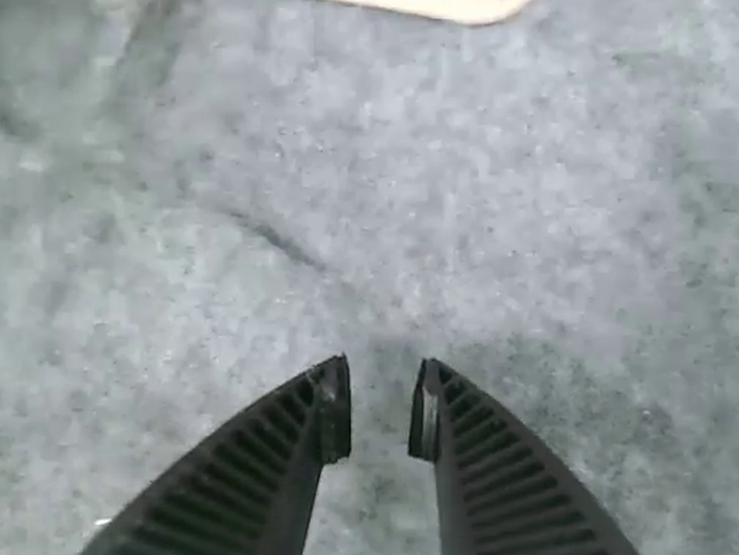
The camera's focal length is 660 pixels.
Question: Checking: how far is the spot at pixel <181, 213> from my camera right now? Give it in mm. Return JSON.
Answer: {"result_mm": 143}

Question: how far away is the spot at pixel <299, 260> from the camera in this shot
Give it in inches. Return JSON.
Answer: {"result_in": 5.6}

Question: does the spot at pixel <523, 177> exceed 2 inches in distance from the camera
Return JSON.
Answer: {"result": true}

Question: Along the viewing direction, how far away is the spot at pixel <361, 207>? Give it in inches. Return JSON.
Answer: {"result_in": 5.7}

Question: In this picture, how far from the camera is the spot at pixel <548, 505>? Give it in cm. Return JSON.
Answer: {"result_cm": 9.1}

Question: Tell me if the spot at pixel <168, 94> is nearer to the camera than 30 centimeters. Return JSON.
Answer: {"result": true}

